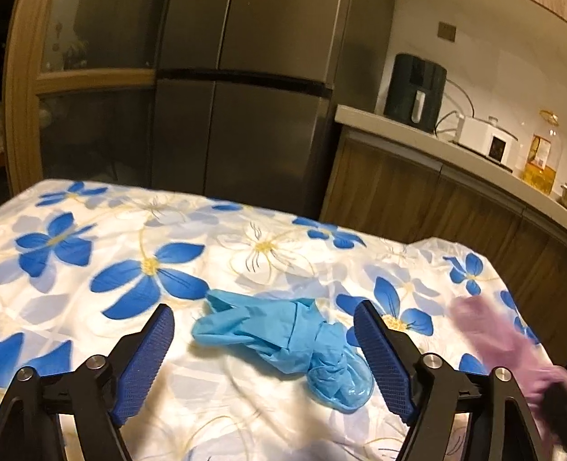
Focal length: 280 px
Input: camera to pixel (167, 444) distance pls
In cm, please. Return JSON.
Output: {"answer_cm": 9.6}
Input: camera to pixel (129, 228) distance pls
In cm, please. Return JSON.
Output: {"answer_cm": 25.0}
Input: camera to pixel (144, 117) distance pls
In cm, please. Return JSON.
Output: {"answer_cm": 101.8}
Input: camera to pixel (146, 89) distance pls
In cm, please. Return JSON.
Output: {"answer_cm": 95.1}
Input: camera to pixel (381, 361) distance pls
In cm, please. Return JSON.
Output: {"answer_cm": 8.7}
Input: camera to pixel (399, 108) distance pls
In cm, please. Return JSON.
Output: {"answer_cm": 89.8}
